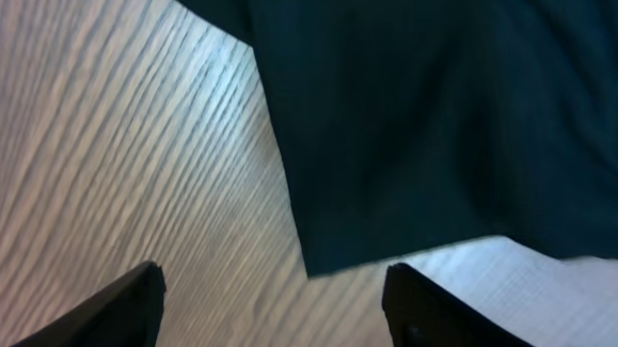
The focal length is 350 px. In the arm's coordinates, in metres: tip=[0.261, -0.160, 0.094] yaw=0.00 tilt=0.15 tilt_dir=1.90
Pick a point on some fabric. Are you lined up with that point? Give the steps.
Fabric: pixel (439, 63)
Going straight down, the gripper lands at: (283, 166)
Gap right in the image ≈ 0.077 m
Gap up in the image ≈ 0.055 m
Image right, in the arm's axes = (cos(yaw), sin(yaw)) = (cos(0.00), sin(0.00)) = (1.000, 0.000)
Image up, in the arm's axes = (-sin(yaw), cos(yaw)) = (0.000, 1.000)
Move = gap right · image right + gap up · image up = 0.077 · (1.000, 0.000) + 0.055 · (0.000, 1.000) = (0.077, 0.055) m
New position = tip + move = (0.261, -0.160) + (0.077, 0.055) = (0.338, -0.105) m
Distance to move = √(0.077² + 0.055²) = 0.095 m
Lined up (within 0.02 m)? 0.095 ≥ 0.02, so no
